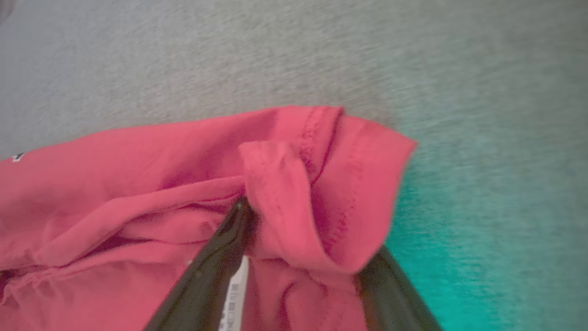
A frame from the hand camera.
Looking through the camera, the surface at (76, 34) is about 5.9 inches away.
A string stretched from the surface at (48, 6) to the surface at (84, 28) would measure 3.2 inches.
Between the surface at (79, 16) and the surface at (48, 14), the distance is 2.3 inches.
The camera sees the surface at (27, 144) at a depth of 6.1 inches.
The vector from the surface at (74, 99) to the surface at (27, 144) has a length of 2.4 inches.
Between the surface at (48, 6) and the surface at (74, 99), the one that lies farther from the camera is the surface at (48, 6).
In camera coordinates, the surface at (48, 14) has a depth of 6.9 inches.
